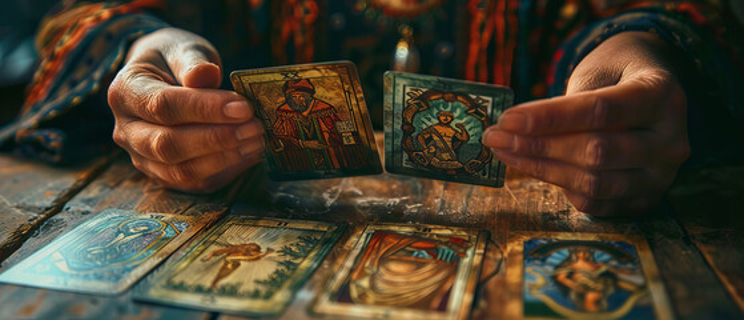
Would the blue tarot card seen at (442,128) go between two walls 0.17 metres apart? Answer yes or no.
yes

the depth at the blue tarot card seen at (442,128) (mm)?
I'd estimate 404 millimetres.

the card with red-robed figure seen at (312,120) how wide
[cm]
Looks like 7.9 centimetres.

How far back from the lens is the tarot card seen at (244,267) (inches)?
It's about 13.9 inches away.

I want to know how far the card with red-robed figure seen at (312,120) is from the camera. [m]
Looks like 0.419 metres.

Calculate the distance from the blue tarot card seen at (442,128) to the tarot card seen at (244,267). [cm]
About 13.3 centimetres, straight-line.

